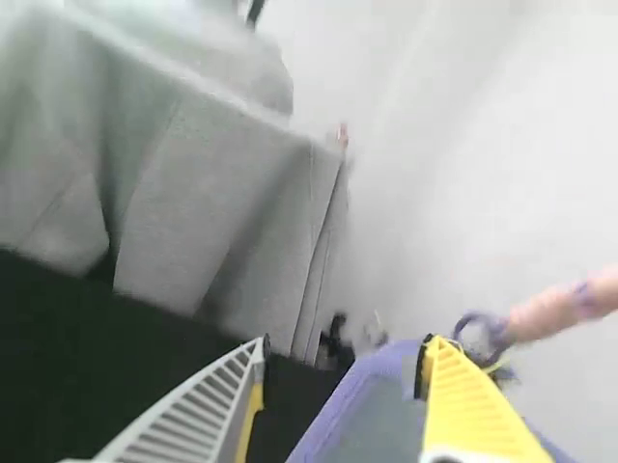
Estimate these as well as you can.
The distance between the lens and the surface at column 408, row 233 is 1.752 m.
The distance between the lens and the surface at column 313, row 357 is 0.832 m.
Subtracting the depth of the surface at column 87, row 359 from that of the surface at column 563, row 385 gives 0.445 m.
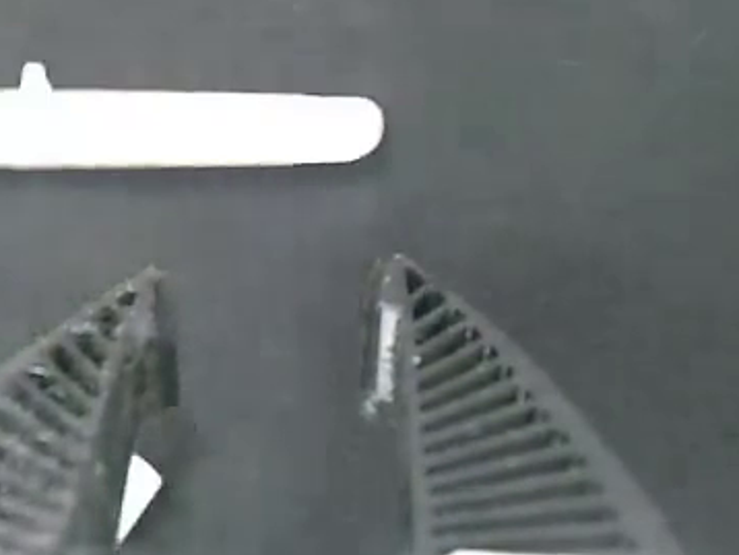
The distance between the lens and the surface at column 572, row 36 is 0.215 m.
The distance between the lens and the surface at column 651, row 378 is 0.200 m.
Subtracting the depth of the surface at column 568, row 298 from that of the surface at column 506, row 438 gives -0.098 m.
